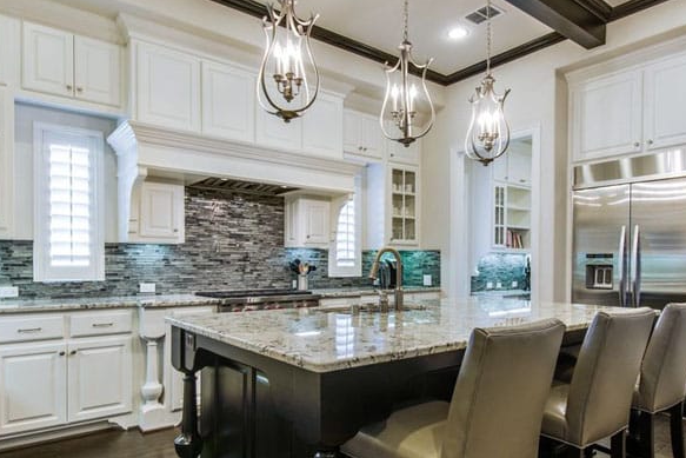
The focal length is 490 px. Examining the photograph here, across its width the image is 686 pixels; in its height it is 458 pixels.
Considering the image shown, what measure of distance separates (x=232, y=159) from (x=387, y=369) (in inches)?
116

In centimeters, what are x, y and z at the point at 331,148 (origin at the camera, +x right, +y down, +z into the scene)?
(-10, -74, 466)

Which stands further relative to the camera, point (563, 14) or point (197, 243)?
point (197, 243)

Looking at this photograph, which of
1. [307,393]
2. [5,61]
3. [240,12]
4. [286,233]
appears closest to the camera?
[307,393]

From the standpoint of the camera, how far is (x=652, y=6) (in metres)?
3.80

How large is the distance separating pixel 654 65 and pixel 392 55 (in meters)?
2.32

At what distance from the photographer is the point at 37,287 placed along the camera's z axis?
366 cm

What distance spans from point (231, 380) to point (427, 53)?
379 centimetres

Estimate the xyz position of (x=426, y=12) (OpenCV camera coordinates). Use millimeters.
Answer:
(690, -1749, 4056)

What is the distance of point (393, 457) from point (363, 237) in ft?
13.4

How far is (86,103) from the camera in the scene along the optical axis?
367 centimetres

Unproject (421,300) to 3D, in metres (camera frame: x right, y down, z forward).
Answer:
(0.57, 0.52, 3.42)

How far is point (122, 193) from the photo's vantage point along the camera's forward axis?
3913 mm

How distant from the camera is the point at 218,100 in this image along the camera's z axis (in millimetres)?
4043

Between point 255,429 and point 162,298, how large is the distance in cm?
198

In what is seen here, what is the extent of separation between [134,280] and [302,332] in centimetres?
267

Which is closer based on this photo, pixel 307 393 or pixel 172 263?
pixel 307 393

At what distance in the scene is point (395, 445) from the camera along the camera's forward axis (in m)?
1.47

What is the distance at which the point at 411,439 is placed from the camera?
57.9 inches

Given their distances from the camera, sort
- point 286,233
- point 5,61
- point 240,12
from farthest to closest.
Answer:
point 286,233, point 240,12, point 5,61

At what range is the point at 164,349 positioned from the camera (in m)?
3.53

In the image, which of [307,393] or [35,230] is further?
[35,230]

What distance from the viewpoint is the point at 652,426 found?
205 centimetres
